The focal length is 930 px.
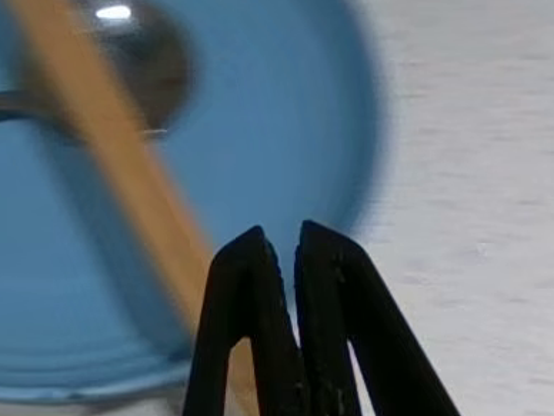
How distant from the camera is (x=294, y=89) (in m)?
0.281

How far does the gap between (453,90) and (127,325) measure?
0.459ft

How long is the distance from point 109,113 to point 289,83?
0.064 meters

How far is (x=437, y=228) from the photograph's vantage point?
28.5 cm

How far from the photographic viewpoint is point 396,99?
30.8cm

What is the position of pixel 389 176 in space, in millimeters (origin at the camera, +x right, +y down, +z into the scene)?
(33, -9, 290)

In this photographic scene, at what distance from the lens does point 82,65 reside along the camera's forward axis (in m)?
0.244

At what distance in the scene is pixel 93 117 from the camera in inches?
9.32

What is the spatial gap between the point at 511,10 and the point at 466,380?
0.146 m

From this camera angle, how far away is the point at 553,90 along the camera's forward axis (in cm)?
32.7

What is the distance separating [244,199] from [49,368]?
73mm

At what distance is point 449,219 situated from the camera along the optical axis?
288 mm

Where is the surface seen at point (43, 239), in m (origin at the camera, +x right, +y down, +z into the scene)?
(-0.061, 0.009, 0.246)

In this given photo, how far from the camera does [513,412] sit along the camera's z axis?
0.257 metres

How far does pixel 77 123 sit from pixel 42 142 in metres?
0.029

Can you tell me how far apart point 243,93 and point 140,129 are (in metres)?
0.049

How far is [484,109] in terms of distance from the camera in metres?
0.315

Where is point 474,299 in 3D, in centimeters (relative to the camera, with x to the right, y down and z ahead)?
(5.7, 2.7, 27.4)
